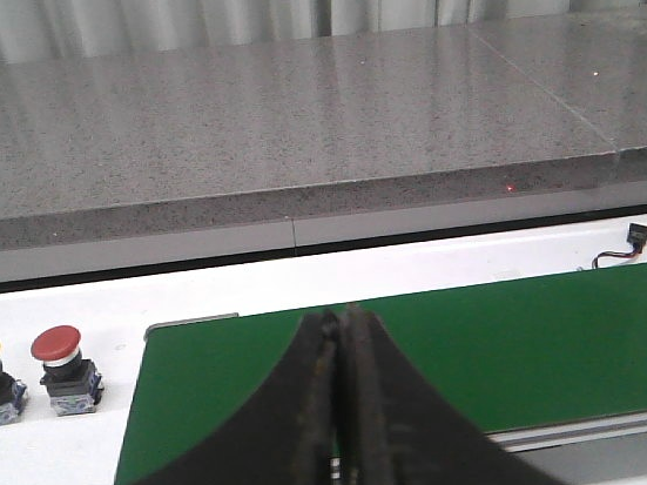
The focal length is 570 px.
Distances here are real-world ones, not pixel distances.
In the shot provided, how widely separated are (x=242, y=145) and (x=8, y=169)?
28.6cm

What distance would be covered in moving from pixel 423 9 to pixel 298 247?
2.386 ft

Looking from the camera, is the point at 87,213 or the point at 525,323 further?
the point at 87,213

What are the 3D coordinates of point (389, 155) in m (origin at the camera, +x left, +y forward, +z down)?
(-0.078, 0.680, -0.104)

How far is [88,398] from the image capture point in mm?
507

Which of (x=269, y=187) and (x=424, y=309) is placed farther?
(x=269, y=187)

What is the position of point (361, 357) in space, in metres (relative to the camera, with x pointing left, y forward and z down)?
(-0.006, 0.097, 0.019)

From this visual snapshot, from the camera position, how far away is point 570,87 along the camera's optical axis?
824 mm

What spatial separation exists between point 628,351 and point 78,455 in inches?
17.16

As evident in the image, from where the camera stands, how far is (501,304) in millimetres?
483

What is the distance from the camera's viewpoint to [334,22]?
1.19 m

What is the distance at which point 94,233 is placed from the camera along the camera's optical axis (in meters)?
0.64

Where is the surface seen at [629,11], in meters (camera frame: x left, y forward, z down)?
(-0.643, 1.184, -0.486)

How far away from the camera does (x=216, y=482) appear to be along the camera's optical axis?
0.206 ft

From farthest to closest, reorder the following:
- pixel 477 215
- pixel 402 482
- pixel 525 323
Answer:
pixel 477 215
pixel 525 323
pixel 402 482

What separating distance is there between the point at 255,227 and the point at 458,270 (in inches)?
9.23

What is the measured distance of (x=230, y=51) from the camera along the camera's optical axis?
3.712 ft

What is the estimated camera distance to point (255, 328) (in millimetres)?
487

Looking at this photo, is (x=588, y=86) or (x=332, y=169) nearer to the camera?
(x=332, y=169)

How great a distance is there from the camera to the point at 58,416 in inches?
20.32

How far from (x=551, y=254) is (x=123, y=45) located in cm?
94.5

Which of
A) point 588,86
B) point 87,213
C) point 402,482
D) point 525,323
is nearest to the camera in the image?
point 402,482

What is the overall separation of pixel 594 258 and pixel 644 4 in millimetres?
902
